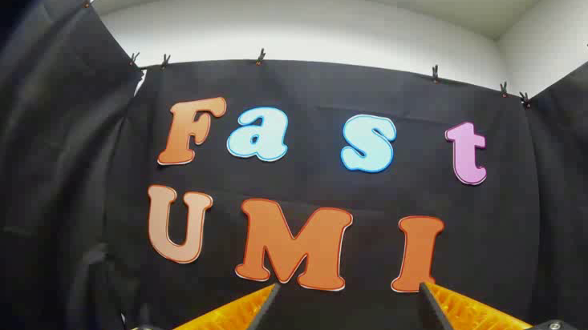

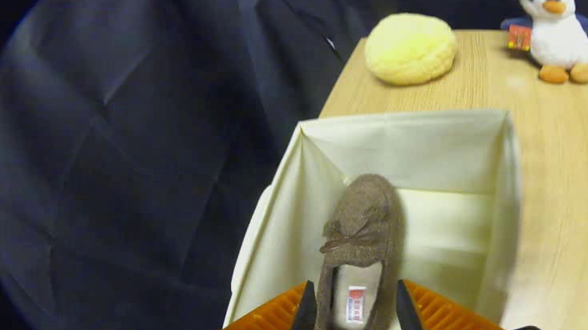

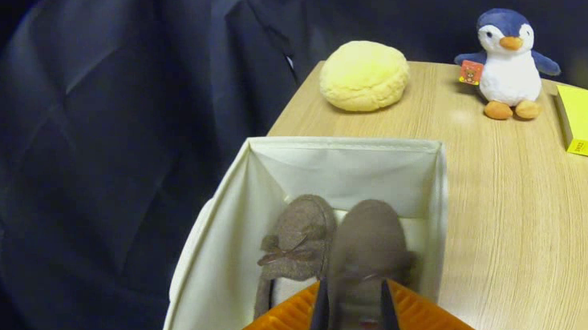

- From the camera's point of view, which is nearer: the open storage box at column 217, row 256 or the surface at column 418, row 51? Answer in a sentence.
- The open storage box at column 217, row 256 is nearer the lens.
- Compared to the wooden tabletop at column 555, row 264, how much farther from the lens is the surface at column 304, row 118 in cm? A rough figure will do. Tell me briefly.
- By about 36 cm.
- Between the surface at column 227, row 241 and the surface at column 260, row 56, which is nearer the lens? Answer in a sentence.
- The surface at column 227, row 241 is closer to the camera.
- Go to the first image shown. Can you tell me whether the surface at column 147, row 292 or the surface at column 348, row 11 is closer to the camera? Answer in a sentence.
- The surface at column 147, row 292 is nearer the lens.
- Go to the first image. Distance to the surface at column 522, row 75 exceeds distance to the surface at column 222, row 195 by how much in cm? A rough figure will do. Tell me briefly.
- Around 78 cm deeper.
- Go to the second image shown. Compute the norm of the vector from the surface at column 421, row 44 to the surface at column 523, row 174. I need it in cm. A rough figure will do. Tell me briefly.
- Roughly 28 cm in a straight line.
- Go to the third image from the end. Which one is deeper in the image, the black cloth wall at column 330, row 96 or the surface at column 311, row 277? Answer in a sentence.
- The more distant is the black cloth wall at column 330, row 96.
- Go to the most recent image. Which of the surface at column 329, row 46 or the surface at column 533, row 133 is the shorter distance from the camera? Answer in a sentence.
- The surface at column 533, row 133 is in front.
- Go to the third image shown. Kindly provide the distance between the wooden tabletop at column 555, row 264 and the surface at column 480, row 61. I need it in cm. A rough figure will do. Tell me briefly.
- Around 41 cm, point to point.
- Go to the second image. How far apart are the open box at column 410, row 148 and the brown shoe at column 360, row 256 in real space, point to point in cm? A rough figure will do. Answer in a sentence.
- My estimate is 13 cm.
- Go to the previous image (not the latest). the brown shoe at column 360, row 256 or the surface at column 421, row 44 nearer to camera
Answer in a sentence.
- Pretty sure it's the brown shoe at column 360, row 256.
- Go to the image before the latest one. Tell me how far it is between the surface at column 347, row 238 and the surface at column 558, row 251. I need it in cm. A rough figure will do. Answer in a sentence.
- I'd say 26 cm.
